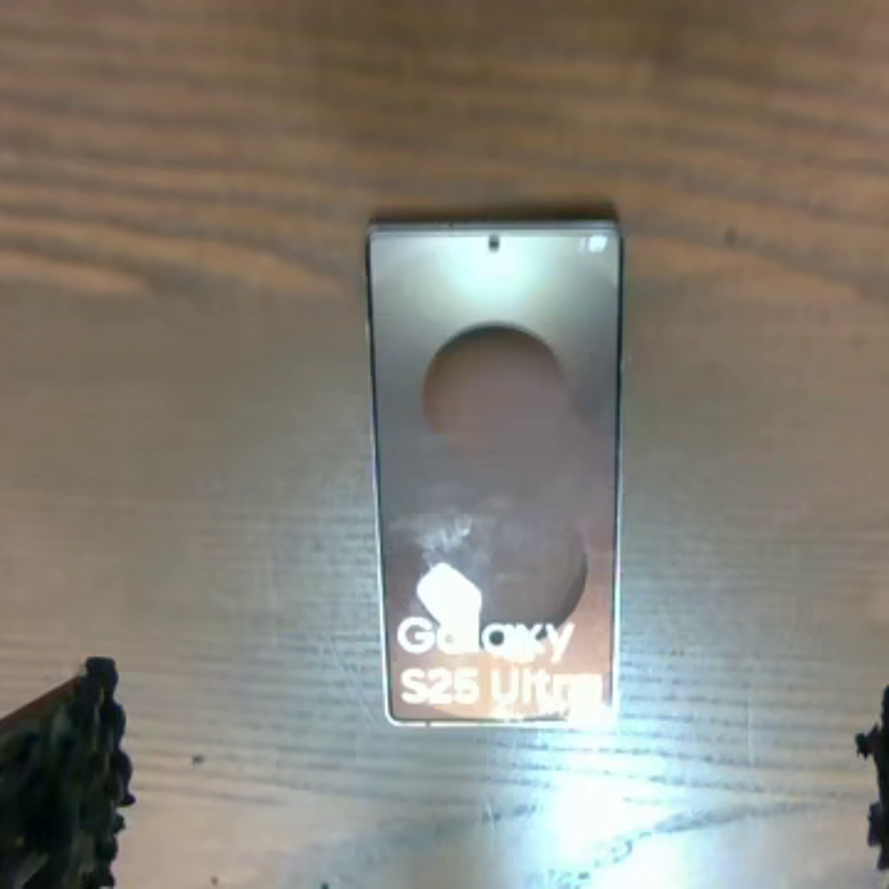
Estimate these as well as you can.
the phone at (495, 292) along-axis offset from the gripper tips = 16.3 cm
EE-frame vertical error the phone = up: 0.8 cm
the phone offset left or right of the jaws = left: 0.7 cm
